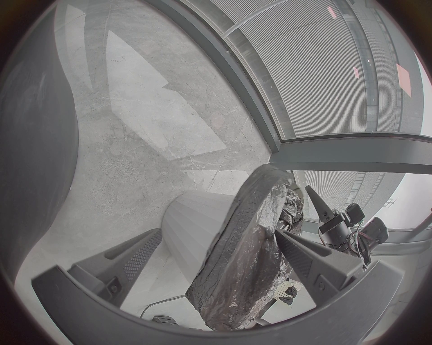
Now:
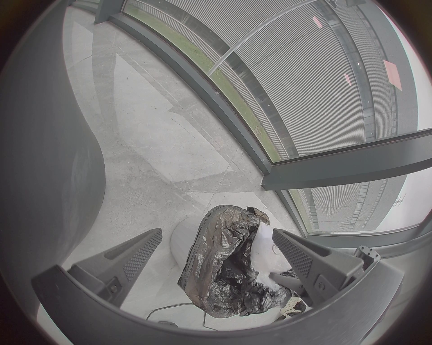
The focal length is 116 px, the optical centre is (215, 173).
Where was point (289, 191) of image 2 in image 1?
[294, 172]
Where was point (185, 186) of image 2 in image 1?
[184, 154]
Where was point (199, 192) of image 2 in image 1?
[203, 164]
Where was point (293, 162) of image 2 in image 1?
[305, 141]
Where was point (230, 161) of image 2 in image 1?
[239, 130]
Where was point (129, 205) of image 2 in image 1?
[108, 178]
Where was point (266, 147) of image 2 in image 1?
[277, 121]
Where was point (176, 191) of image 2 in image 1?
[172, 160]
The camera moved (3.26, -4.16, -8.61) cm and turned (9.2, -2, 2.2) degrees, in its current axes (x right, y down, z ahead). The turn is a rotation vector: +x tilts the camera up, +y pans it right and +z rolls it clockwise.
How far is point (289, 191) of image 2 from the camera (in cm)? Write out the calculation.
Match in image 1: (294, 172)
Lens distortion: too large to triangulate
Depth by eye ≈ 82.8 cm
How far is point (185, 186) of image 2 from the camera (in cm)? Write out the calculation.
Match in image 1: (184, 154)
Lens distortion: small
Without the rotation = (184, 154) rotated by (-9.2, 2, -2.2) degrees = (188, 174)
Disparity in y = 174 - 186 = -12 px
Pixels from centre = 174 - 173 = 1 px
Depth = (focal length · move down - pixels from centre · move ahead) / disparity = (116 · (-4.16) - 1 · (-8.61)) / (-12) = (-482.56 - (-8.61)) / (-12) = -473.95 / (-12) = 39.5 cm
